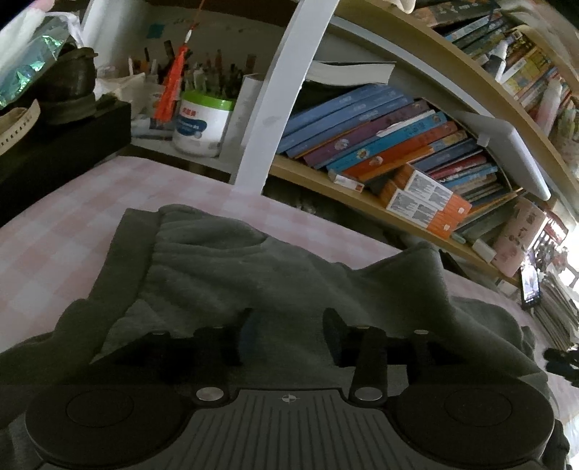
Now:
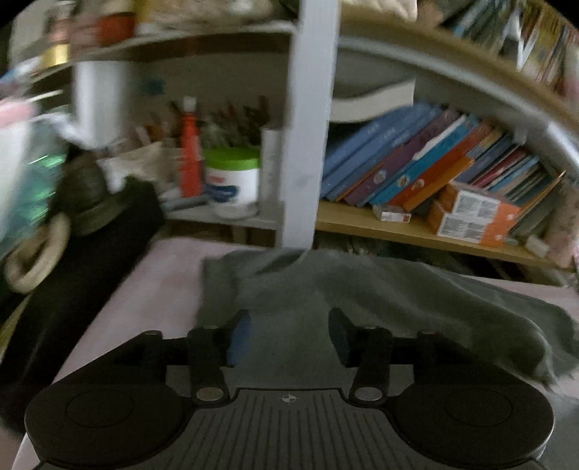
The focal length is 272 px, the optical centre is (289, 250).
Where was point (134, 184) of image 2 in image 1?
[111, 99]
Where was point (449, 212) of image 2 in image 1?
[402, 188]
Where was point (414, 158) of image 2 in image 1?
[378, 135]
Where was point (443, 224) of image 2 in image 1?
[394, 199]
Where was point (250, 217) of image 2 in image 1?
[210, 156]
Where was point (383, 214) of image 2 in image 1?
[337, 177]
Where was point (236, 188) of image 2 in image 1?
[204, 124]
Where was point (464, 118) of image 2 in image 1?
[433, 112]
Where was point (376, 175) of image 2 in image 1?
[338, 142]
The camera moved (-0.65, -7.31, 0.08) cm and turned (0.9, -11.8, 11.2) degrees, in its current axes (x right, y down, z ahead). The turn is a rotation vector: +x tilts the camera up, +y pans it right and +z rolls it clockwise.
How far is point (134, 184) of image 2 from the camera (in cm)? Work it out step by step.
Same point in image 1: (111, 99)
Lens distortion: too large to triangulate
Depth by eye: about 35.3 cm
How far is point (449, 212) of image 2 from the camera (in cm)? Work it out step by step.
Same point in image 1: (402, 188)
Lens distortion: too large to triangulate
Depth by eye: about 34.8 cm
